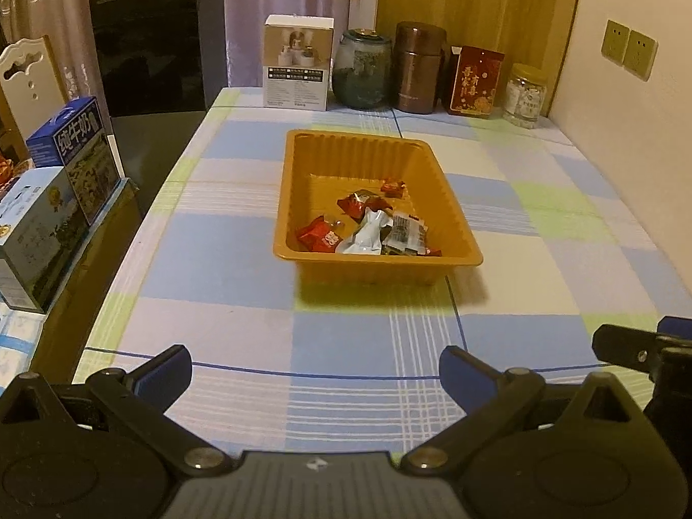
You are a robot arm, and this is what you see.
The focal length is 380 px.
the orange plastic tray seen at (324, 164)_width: 21 cm
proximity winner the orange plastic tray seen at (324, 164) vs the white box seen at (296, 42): The orange plastic tray
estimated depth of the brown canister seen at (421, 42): 67 cm
